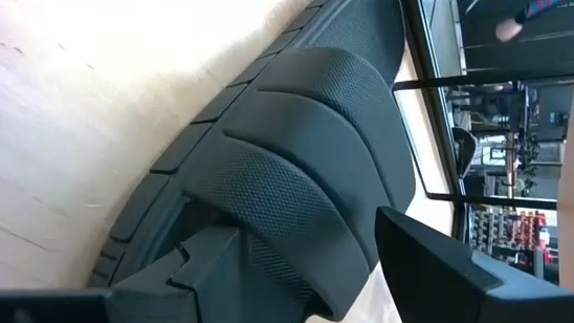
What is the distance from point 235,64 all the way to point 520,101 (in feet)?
15.070

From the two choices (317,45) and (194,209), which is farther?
(317,45)

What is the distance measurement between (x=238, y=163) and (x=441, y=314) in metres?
0.062

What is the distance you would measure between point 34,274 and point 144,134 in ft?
0.158

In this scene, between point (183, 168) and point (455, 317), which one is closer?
point (455, 317)

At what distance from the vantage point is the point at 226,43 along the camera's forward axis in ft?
0.463

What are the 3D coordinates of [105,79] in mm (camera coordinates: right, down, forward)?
(-54, -24, 99)

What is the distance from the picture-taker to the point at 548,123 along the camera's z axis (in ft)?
11.953

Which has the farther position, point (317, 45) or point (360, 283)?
point (317, 45)

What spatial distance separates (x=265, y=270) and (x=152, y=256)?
0.127 feet

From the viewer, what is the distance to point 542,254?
87.2cm

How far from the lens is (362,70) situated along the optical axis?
0.374 feet

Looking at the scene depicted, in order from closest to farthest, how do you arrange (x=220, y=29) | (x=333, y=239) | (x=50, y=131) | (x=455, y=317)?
(x=455, y=317)
(x=50, y=131)
(x=333, y=239)
(x=220, y=29)

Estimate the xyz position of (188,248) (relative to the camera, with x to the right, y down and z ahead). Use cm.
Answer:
(-2.2, 1.9, 7.3)

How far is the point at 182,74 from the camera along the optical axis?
122 mm

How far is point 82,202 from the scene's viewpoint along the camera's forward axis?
0.308 feet

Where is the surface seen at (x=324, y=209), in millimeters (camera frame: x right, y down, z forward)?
(11, 14, 103)

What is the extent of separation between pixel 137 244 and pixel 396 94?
0.295 metres

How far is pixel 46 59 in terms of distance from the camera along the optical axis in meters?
0.086

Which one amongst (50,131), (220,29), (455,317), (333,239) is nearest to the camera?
(455,317)

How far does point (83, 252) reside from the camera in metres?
0.094

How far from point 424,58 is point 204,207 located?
355 millimetres

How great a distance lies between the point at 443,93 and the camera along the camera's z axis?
0.429m
